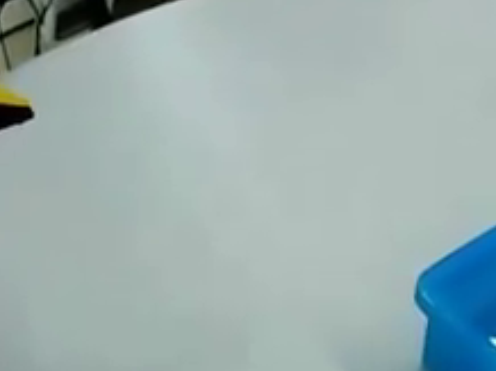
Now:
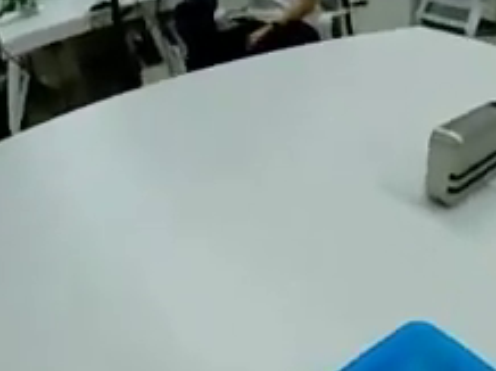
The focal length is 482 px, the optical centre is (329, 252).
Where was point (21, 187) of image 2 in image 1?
[139, 62]
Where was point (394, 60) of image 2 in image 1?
out of view
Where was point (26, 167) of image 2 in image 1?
[135, 48]
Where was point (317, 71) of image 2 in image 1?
out of view
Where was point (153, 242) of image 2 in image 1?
[294, 105]
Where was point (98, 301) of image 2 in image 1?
[241, 156]
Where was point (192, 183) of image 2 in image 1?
[326, 57]
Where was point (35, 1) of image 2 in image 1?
out of view
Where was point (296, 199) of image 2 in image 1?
[436, 76]
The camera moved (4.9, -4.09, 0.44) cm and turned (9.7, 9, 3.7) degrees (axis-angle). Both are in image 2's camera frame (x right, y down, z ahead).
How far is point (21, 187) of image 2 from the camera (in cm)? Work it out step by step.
In image 1: (139, 62)
Lens distortion: too large to triangulate
Depth by eye: about 44.4 cm
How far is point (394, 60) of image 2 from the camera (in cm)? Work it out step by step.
In image 1: out of view, so can't triangulate
Depth by eye: about 78.4 cm
